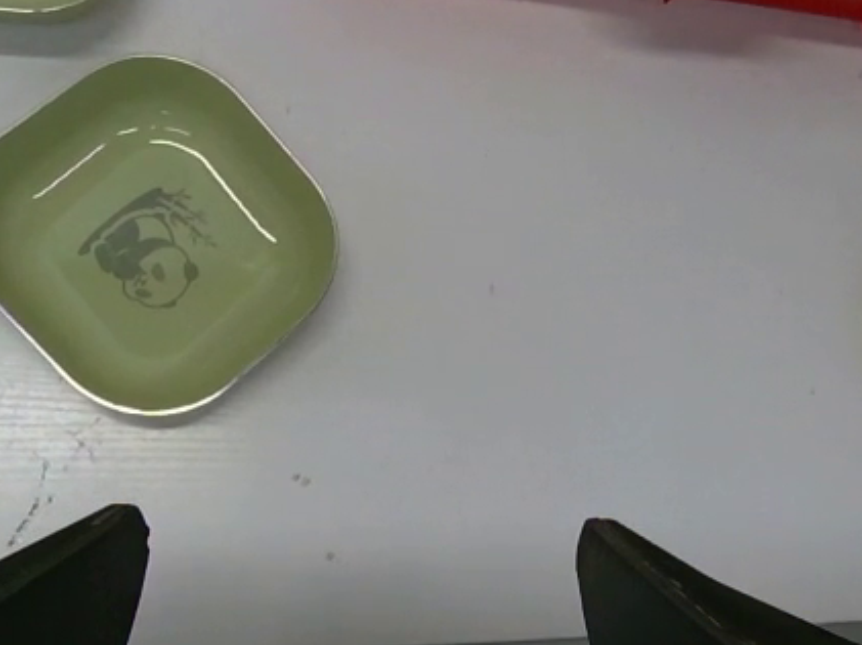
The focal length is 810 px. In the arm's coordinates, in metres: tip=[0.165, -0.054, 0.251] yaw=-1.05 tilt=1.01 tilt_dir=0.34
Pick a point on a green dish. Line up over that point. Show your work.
Green dish: pixel (146, 230)
Going straight down, the gripper lands at: (238, 520)
Error right in the image: about -0.047 m
Error up in the image: about 0.135 m
Image right, in the arm's axes = (cos(yaw), sin(yaw)) = (cos(-1.05), sin(-1.05)) = (0.498, -0.867)
Image up, in the arm's axes = (-sin(yaw), cos(yaw)) = (0.867, 0.498)
Move = error right * image right + error up * image up = -0.047 * (0.498, -0.867) + 0.135 * (0.867, 0.498) = (0.094, 0.108) m
Goal = tip + move = (0.165, -0.054) + (0.094, 0.108) = (0.259, 0.054) m
Distance to move = sqrt(0.094^2 + 0.108^2) = 0.143 m
Lined up before the move (within 0.02 m)? 0.143 >= 0.02, so no
